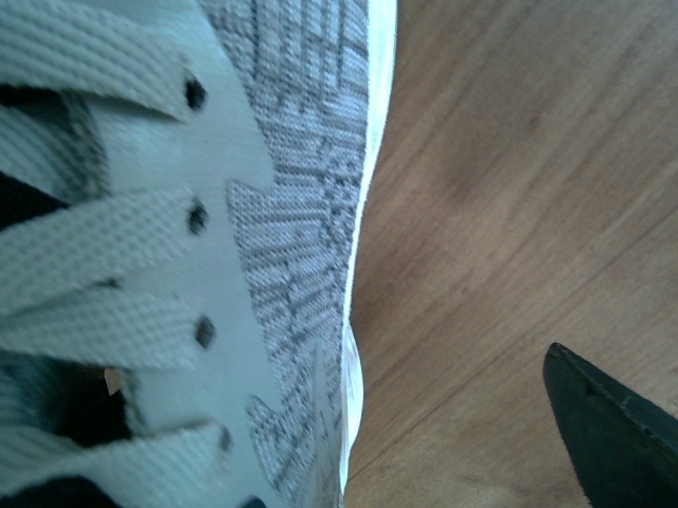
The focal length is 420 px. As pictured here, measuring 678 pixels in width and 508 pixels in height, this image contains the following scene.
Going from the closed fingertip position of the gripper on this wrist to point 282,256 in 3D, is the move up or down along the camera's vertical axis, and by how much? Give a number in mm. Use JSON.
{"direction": "up", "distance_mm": 23}

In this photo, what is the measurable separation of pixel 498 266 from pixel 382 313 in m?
0.04

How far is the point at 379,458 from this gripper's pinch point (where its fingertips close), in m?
0.12

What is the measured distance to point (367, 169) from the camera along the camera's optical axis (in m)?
0.09

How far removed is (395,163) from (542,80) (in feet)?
0.14

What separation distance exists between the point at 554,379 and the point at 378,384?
0.283 feet

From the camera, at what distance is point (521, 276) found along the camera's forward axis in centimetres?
14.2

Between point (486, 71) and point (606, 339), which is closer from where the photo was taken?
point (486, 71)

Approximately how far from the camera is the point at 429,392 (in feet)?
0.57

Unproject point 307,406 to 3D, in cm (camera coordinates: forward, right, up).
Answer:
(7.7, -0.6, -2.7)

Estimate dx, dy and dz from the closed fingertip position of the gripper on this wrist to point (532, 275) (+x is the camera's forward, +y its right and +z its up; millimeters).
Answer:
(41, 57, 17)

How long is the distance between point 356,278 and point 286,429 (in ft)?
0.26

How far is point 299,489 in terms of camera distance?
7.4cm

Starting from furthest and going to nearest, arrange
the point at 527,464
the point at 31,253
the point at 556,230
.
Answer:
the point at 527,464 → the point at 556,230 → the point at 31,253

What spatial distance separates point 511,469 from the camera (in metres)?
0.20

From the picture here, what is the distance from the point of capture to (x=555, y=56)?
106 millimetres

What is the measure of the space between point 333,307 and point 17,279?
0.06 m

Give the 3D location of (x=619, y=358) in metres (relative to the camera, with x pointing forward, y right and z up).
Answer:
(0.160, 0.107, -0.038)

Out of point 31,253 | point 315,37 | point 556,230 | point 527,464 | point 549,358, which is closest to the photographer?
point 31,253

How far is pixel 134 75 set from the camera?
43 millimetres

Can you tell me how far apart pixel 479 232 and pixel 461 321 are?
0.120 feet

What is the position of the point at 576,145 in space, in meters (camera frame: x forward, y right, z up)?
(0.118, 0.067, 0.032)

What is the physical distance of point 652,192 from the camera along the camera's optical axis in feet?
0.41

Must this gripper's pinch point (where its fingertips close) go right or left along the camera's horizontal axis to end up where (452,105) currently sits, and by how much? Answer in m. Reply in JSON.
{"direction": "right", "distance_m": 0.023}

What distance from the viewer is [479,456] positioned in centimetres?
19.5
